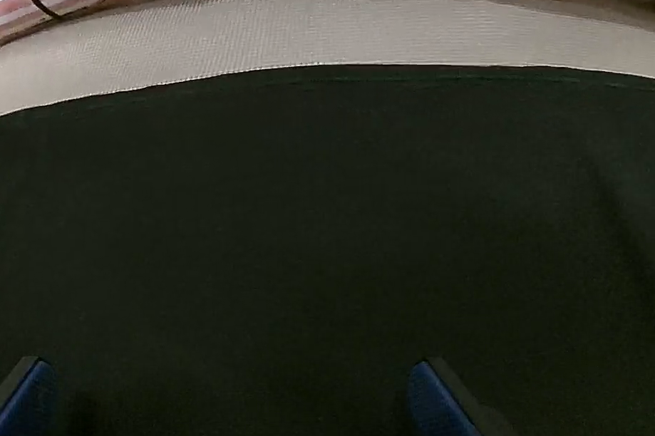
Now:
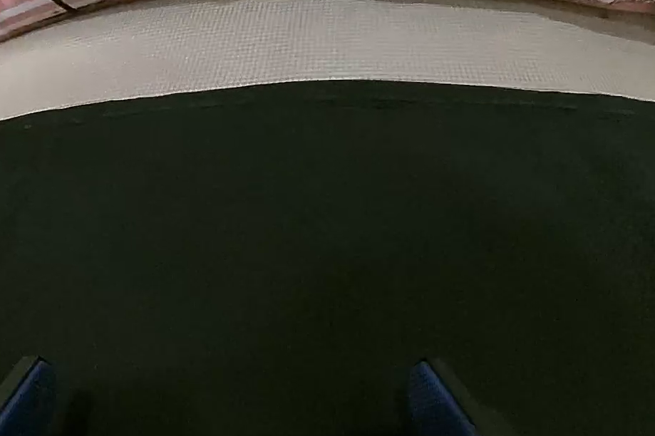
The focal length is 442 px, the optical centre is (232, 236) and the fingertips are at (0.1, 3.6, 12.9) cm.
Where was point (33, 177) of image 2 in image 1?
[25, 166]
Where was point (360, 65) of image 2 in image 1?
[318, 54]
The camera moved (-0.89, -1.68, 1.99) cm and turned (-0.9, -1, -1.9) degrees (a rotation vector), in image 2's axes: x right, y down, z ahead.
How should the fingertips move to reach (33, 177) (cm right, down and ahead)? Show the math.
Same point in image 1: (25, 166)
Lens distortion: too large to triangulate
Depth by eye ≈ 20.4 cm
Right of the camera ≈ -10.0 cm
Down from the camera ≈ -3.0 cm
Offset = (right, down, depth) − fingertips = (-10.0, -3.0, 20.4) − (0.1, 3.6, 12.9) = (-10.1, -6.6, 7.5) cm
Between the fingers? no
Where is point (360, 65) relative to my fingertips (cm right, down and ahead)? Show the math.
Same point in image 1: (318, 54)
Lens distortion: too large to triangulate
Depth by eye ≈ 19.5 cm
Right of the camera ≈ 6.1 cm
Down from the camera ≈ -8.2 cm
Offset = (right, down, depth) − fingertips = (6.1, -8.2, 19.5) − (0.1, 3.6, 12.9) = (6.0, -11.8, 6.6) cm
Between the fingers? no
